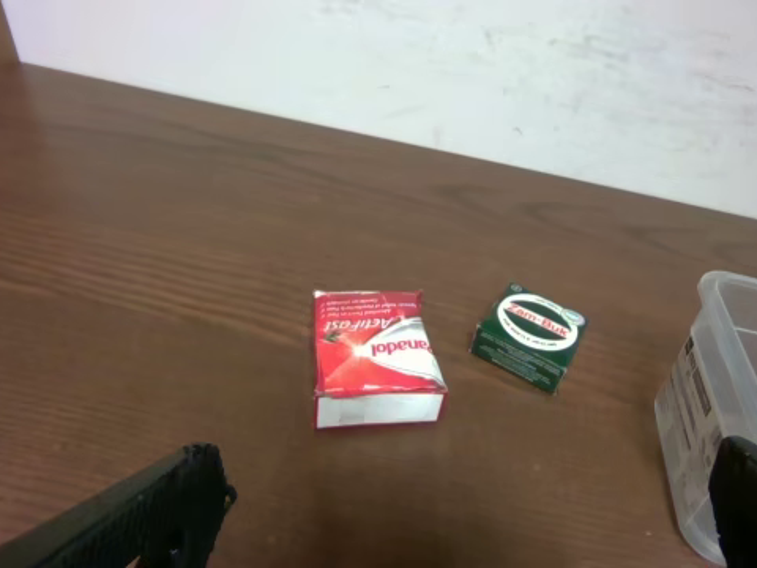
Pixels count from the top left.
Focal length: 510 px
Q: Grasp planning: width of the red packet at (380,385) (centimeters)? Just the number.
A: 6.3
